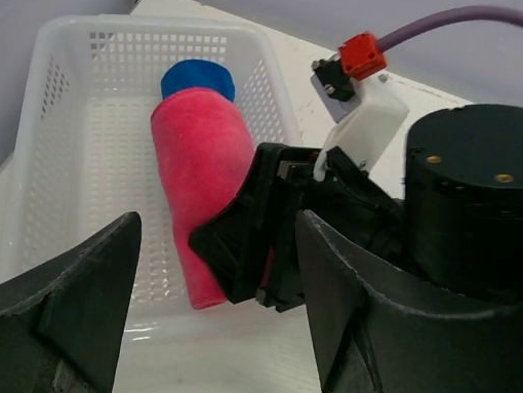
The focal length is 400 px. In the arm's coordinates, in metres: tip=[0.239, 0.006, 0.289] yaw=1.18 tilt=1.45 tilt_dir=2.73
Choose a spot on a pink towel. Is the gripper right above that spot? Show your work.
Pink towel: at (201, 139)
Going straight down, the gripper lands at: (180, 345)
Offset right in the picture ≈ -0.002 m
Offset up in the picture ≈ 0.123 m
Picture right, in the arm's axes = (cos(yaw), sin(yaw)) = (cos(1.18), sin(1.18)) = (0.381, 0.925)
Picture up, in the arm's axes = (-sin(yaw), cos(yaw)) = (-0.925, 0.381)
Move = offset right × picture right + offset up × picture up = -0.002 × (0.381, 0.925) + 0.123 × (-0.925, 0.381) = (-0.115, 0.045) m
Target = tip + move = (0.239, 0.006) + (-0.115, 0.045) = (0.124, 0.051) m
Length of the move = √((-0.115)² + 0.045²) = 0.123 m
Lined up (within 0.02 m)? 0.123 ≥ 0.02, so no
